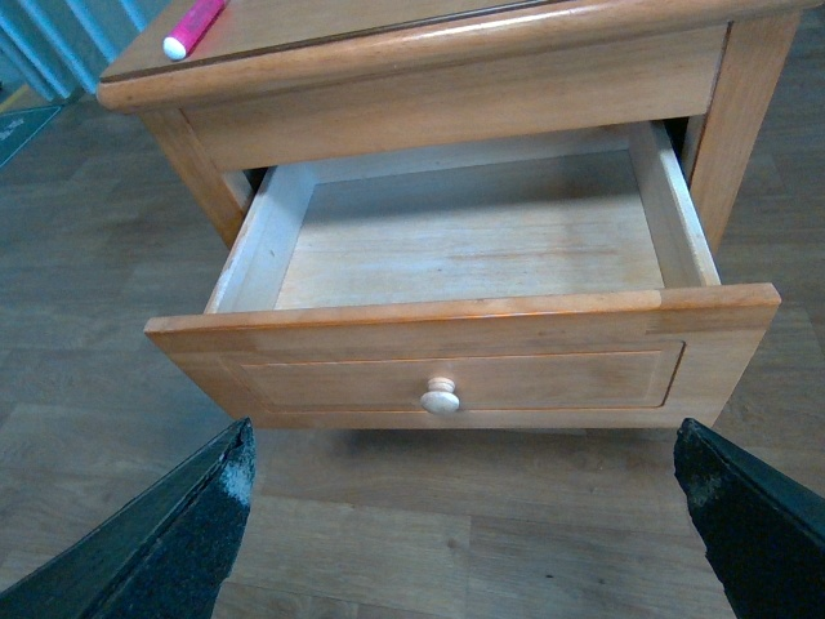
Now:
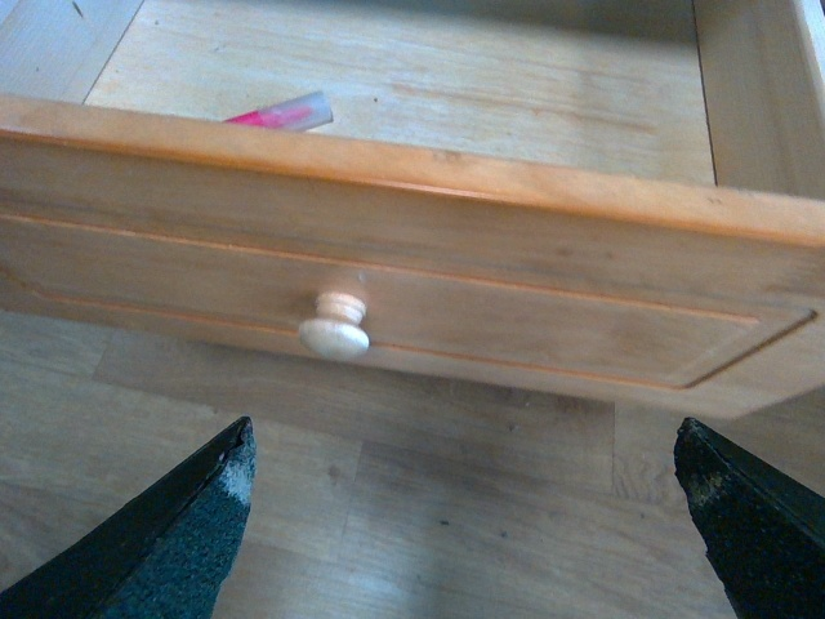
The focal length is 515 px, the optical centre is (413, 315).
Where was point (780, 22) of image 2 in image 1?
[664, 186]
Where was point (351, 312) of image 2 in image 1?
[447, 386]
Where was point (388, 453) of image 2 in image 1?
[493, 523]
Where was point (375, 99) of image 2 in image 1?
[440, 268]
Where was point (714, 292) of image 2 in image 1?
[624, 340]
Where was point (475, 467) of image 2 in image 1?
[566, 526]
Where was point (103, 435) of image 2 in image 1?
[273, 536]
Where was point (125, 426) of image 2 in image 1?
[288, 527]
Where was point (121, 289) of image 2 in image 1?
[320, 398]
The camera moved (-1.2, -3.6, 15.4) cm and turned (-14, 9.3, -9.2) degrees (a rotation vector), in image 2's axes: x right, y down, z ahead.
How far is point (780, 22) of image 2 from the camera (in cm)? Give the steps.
Match in image 1: (664, 186)
Lens distortion: small
Without the rotation = (664, 186) rotated by (14, -9.3, 9.2) degrees = (611, 93)
Disparity in x = 611 - 780 = -169 px
Pixels from centre = 611 - 413 = 198 px
Depth = (focal length * move right - pixels from centre * move ahead) / disparity = (515 * (-1.2) - 198 * 15.4) / (-169) = (-618 - 3049.2) / (-169) = -3667.2 / (-169) = 21.7 cm
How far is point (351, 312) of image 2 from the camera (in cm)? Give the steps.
Match in image 1: (447, 386)
Lens distortion: small
Without the rotation = (447, 386) rotated by (14, -9.3, 9.2) degrees = (362, 258)
Disparity in y = 258 - 312 = -54 px
Pixels from centre = 258 - 315 = -57 px
Depth = (focal length * move down - pixels from centre * move ahead) / disparity = (515 * (-3.6) - (-57) * 15.4) / (-54) = (-1854 - (-877.8)) / (-54) = -976.2 / (-54) = 18.1 cm
